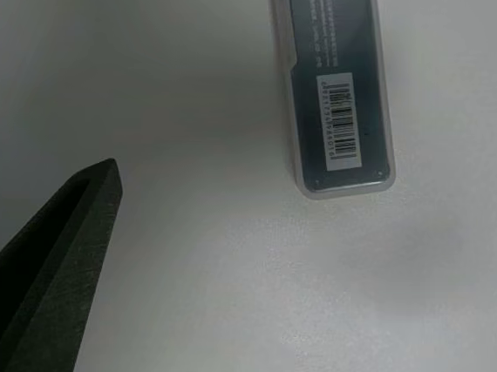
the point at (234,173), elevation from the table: 0.0 inches
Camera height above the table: 8.7 inches
